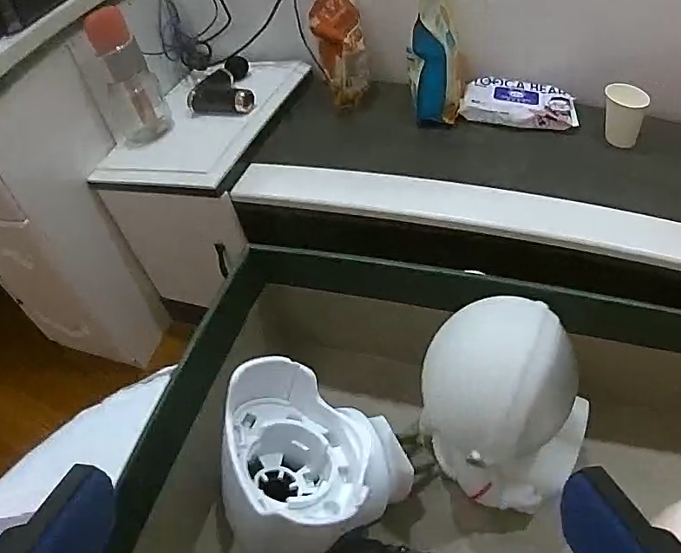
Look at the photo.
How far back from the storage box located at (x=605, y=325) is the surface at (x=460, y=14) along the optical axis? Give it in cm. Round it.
69 cm
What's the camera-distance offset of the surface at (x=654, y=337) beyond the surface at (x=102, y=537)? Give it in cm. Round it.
5 cm
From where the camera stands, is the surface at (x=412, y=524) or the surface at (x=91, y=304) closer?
the surface at (x=412, y=524)
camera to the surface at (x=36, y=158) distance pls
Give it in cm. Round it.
78 cm
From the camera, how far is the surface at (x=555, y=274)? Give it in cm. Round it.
70 cm
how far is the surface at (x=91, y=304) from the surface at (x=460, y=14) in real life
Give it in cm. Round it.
87 cm
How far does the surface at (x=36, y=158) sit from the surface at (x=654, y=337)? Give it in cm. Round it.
90 cm
